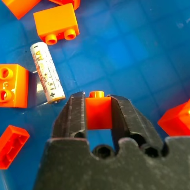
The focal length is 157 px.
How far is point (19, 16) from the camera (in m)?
0.13
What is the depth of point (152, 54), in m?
0.12
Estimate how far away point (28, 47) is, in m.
0.13
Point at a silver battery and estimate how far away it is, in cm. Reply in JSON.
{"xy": [48, 72], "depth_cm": 11.4}
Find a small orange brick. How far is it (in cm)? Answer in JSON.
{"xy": [98, 113], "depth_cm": 9.5}
